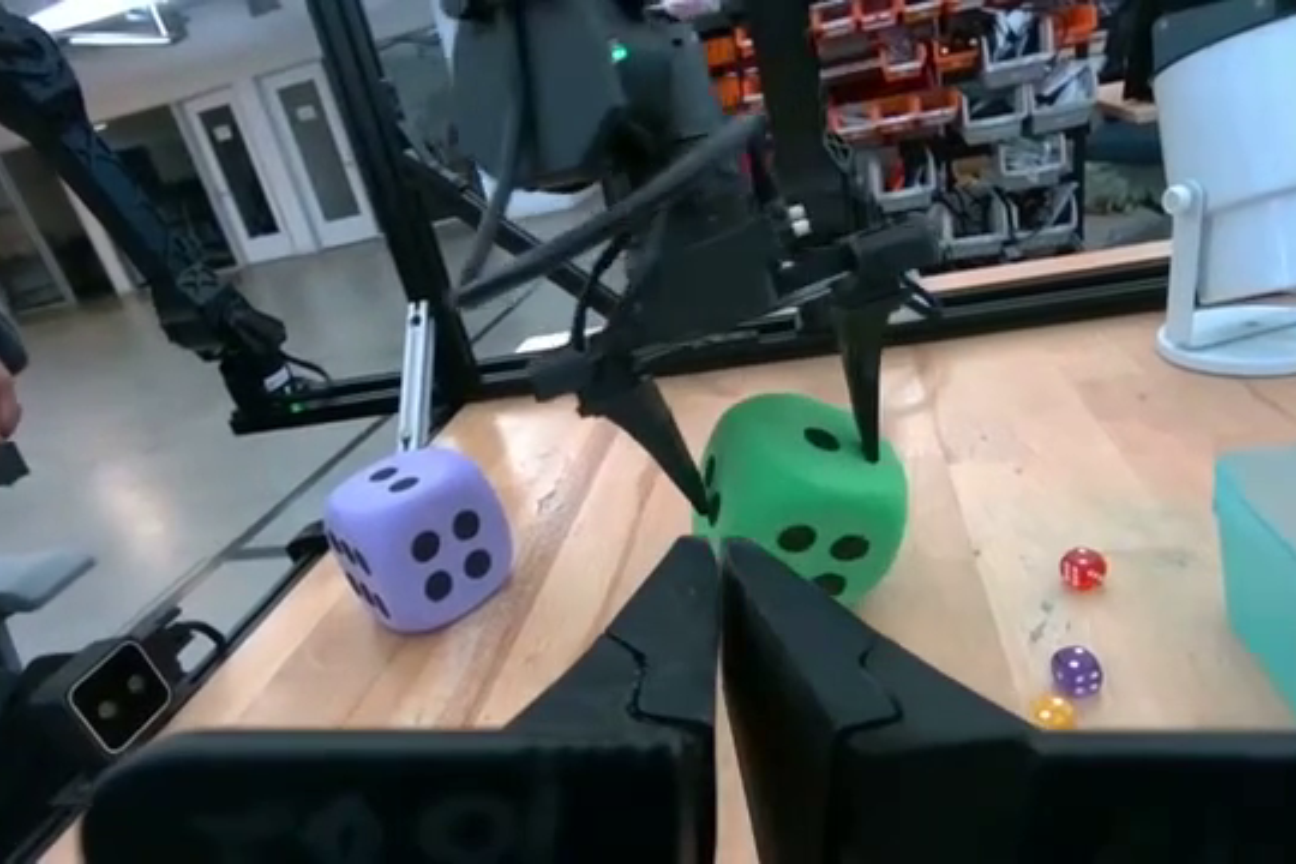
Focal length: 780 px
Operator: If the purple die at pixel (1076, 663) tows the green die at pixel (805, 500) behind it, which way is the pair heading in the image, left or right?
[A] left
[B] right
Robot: B
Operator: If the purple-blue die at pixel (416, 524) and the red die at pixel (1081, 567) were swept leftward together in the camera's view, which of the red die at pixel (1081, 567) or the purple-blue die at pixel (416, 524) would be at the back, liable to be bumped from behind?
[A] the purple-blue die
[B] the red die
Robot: B
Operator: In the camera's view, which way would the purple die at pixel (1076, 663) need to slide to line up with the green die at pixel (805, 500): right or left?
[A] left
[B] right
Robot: A
